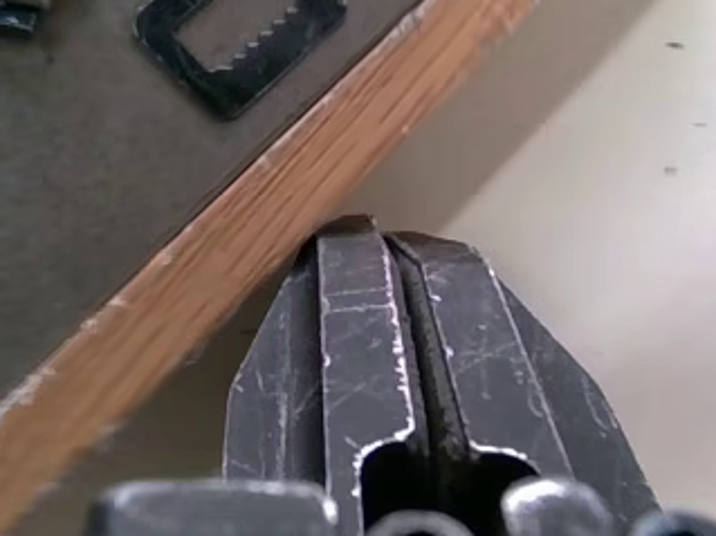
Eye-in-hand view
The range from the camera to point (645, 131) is 13 centimetres.
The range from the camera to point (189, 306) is 9 centimetres.
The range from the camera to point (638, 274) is 12 centimetres.
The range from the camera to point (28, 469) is 9 centimetres.
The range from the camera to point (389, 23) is 10 centimetres.
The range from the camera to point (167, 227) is 10 centimetres.
